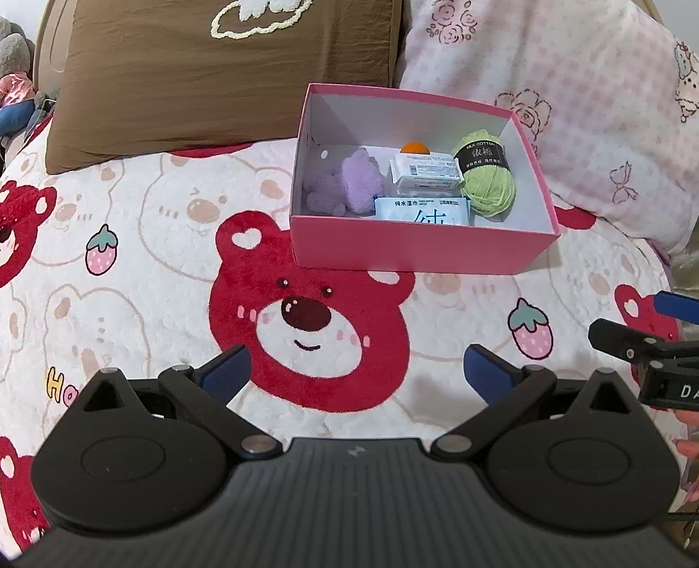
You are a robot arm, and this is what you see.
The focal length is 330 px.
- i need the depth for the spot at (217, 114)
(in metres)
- 0.397 m.
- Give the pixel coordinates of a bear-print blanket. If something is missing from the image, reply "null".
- (128, 262)
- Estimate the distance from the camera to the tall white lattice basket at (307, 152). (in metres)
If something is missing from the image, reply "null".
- null
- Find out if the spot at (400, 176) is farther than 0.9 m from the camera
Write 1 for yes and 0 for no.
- 0
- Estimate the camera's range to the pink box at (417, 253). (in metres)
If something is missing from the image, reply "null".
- 0.343 m.
